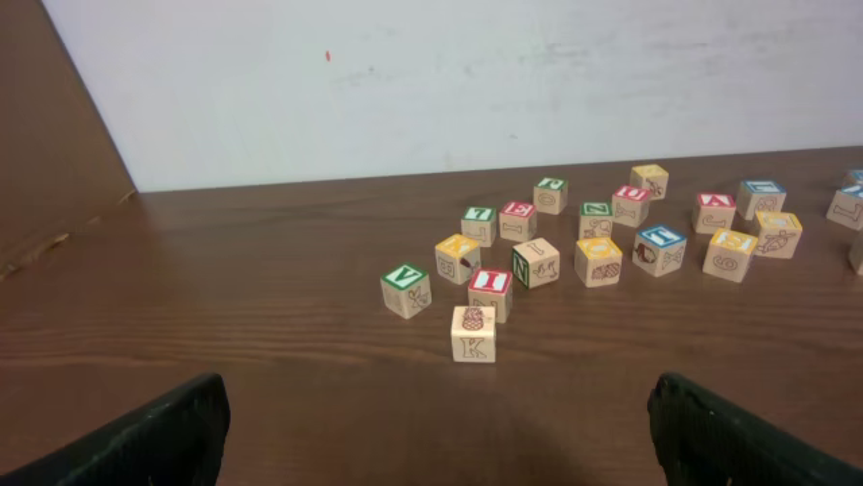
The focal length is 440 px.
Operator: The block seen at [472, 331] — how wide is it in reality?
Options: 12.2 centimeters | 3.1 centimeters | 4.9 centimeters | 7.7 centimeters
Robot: 3.1 centimeters
